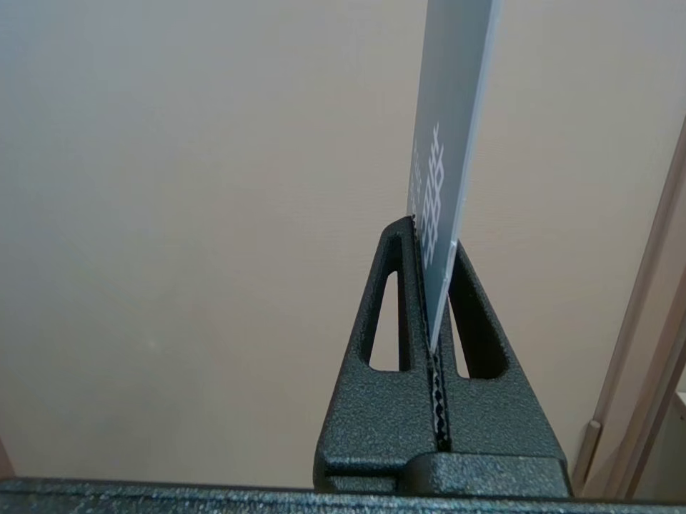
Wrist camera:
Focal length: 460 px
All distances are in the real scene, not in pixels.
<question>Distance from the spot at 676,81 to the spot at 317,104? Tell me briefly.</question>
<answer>About 0.335 m apart.</answer>
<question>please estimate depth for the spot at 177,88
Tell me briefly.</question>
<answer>About 0.475 m from the camera.</answer>
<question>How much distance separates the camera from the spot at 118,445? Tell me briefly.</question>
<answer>It's roughly 0.727 m from the lens.</answer>
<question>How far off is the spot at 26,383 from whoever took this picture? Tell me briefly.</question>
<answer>0.699 m from the camera.</answer>
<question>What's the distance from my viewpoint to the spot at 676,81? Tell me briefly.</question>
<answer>About 0.394 m.</answer>
